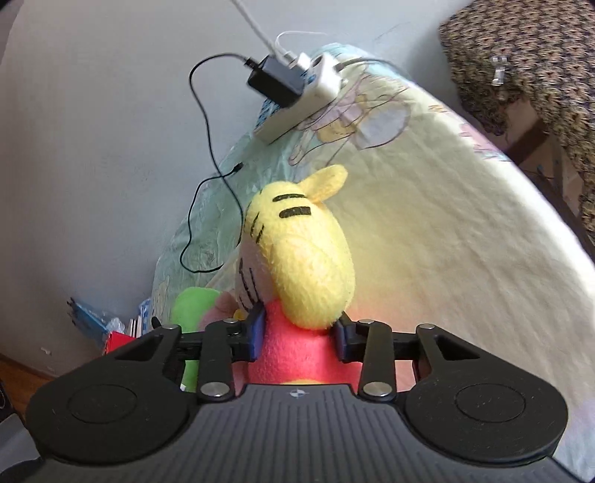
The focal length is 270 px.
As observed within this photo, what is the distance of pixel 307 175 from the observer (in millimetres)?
308

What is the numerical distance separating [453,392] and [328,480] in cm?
3.6

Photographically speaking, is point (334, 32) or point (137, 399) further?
point (334, 32)

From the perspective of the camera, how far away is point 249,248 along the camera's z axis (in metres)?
0.143

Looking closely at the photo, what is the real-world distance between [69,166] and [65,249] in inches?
13.07

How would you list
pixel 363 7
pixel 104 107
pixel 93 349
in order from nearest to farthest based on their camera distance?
pixel 363 7 → pixel 104 107 → pixel 93 349

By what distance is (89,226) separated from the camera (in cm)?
64.1

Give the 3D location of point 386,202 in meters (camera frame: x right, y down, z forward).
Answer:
(0.069, -0.031, 0.209)

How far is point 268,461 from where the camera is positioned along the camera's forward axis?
0.037 meters

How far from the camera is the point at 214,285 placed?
388mm

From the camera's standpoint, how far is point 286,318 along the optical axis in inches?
4.71

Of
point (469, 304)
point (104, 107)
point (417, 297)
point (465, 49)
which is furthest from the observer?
point (104, 107)

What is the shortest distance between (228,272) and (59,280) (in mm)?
904

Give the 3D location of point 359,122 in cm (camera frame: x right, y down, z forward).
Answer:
(6.4, -12.7, 27.1)

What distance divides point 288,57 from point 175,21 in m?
0.256

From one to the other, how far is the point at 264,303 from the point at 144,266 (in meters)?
0.816

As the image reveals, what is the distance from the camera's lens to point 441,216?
16.8 cm

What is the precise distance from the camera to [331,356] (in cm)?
11.1

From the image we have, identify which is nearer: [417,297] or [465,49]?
[417,297]

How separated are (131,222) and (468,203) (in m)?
0.765

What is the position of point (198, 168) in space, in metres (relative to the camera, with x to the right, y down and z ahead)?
(-0.232, -0.172, 0.603)

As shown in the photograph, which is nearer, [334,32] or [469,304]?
[469,304]

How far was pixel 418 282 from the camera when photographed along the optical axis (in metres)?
0.166
